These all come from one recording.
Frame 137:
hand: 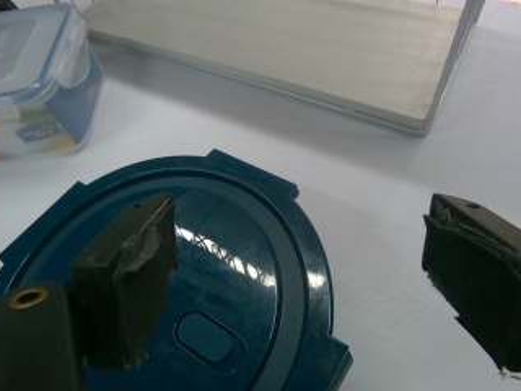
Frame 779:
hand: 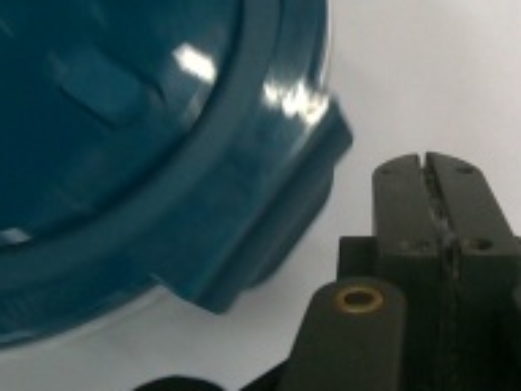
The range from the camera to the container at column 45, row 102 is 5.2 inches.
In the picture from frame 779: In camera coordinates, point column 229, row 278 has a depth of 4.8 inches.
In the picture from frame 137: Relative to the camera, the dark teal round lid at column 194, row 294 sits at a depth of 5.6 inches.
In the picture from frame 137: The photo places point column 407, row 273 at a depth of 8.1 inches.
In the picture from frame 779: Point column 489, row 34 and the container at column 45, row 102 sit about 5.7 inches from each other.
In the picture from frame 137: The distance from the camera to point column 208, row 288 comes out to 5.6 inches.
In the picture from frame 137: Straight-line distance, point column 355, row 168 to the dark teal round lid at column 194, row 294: 6.2 inches.
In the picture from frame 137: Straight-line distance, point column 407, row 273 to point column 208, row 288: 4.9 inches.
